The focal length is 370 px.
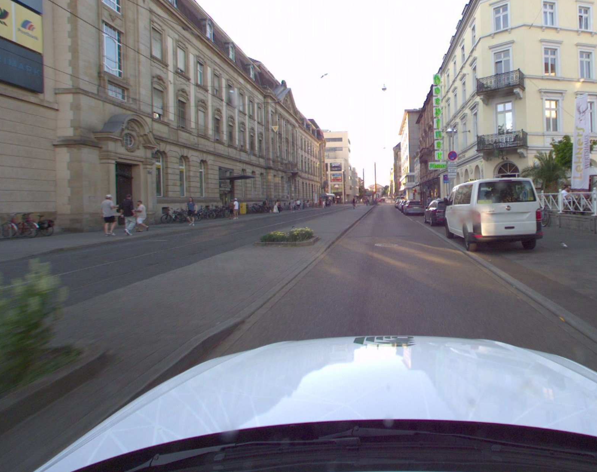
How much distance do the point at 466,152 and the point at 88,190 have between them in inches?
1030

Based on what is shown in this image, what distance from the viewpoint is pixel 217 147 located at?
3971cm

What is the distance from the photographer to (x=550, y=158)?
59.7 feet

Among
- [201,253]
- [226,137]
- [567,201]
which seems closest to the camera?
[201,253]

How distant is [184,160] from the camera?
113 feet

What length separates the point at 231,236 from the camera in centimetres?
1559

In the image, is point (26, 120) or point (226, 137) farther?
point (226, 137)

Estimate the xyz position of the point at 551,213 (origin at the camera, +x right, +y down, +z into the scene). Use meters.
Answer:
(10.72, -0.85, 13.58)

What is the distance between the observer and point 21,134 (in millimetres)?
21090

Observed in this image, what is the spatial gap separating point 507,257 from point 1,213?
2207cm

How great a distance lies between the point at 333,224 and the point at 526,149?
13.7 metres

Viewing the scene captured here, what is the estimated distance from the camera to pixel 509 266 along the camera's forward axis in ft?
22.4

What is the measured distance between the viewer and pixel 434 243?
1108 cm

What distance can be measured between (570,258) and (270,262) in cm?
679

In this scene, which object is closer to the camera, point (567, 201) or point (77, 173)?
point (567, 201)

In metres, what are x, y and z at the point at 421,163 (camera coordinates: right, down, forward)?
(22.55, -12.89, 62.84)

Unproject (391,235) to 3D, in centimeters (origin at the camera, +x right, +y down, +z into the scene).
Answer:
(383, -2, 1451)

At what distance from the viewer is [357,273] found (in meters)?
7.31

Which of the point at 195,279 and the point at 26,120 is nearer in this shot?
the point at 195,279

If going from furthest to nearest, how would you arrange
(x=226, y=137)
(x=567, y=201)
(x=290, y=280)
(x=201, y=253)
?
(x=226, y=137) → (x=567, y=201) → (x=201, y=253) → (x=290, y=280)

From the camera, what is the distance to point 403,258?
8.66m

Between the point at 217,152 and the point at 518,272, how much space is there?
119ft

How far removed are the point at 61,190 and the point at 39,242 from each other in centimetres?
833
